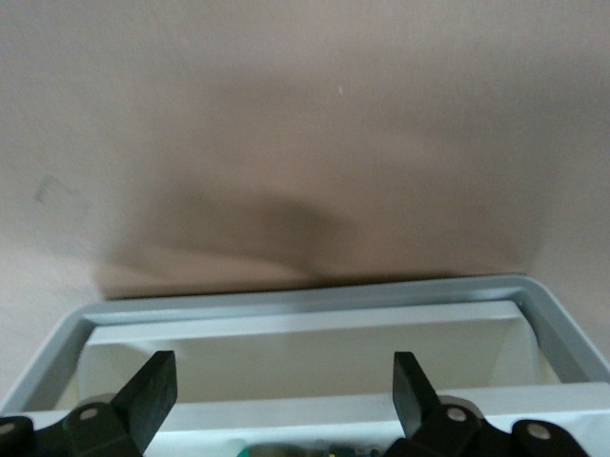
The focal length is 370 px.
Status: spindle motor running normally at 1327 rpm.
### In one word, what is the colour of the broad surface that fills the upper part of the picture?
Beige.

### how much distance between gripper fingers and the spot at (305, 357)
6 cm in a straight line.

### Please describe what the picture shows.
Two black gripper fingers are positioned over a white plastic container with a grey rim, beyond which lies a plain beige surface marked by soft shadows.

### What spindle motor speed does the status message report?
The reported spindle motor speed is 1327 rpm.

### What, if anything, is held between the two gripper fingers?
Nothing appears to be held between the gripper fingers.

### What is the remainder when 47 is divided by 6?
The remainder is 5.

